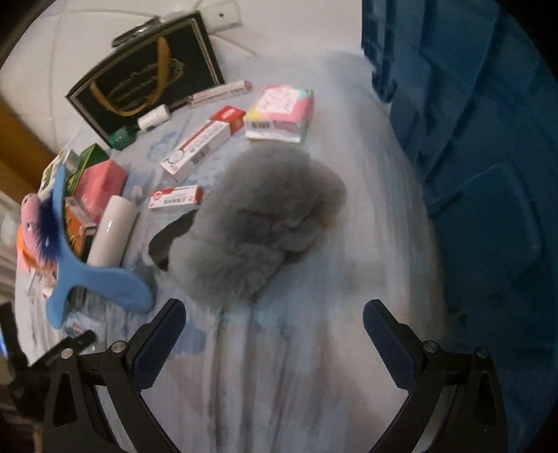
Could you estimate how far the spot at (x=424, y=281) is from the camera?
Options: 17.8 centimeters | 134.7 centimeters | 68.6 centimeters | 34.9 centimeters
17.8 centimeters
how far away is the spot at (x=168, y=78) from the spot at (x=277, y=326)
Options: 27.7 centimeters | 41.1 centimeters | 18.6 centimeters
41.1 centimeters
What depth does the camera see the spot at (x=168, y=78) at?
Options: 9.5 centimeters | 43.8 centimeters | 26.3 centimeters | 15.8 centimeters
26.3 centimeters
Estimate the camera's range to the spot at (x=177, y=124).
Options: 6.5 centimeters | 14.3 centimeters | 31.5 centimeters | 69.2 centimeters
31.5 centimeters
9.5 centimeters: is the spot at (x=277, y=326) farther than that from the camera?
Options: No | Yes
Yes
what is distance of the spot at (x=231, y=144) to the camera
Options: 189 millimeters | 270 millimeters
270 millimeters
